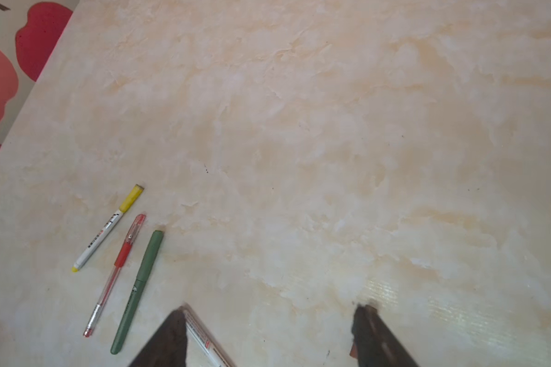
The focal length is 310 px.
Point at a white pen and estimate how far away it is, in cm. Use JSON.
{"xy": [138, 189], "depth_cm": 43.4}
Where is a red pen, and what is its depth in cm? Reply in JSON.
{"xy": [138, 222], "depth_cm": 41.7}
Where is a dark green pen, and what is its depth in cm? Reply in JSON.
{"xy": [153, 247], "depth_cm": 39.0}
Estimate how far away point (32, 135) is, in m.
0.600
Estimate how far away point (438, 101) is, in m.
0.324
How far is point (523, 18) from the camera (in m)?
0.321
